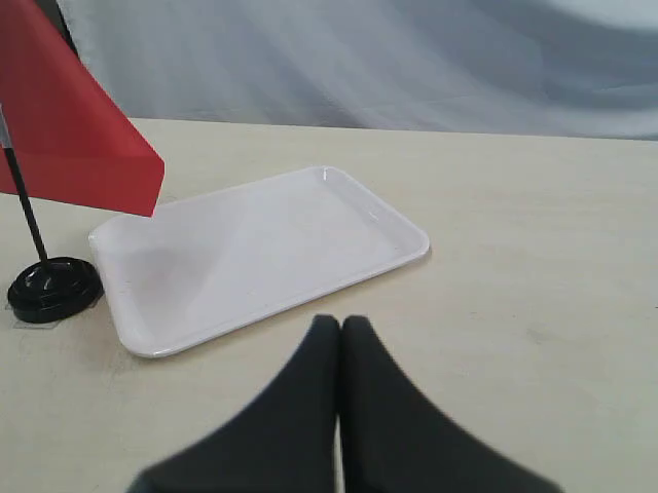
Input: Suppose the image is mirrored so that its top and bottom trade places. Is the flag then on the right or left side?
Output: Left
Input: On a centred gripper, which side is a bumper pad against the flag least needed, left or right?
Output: Right
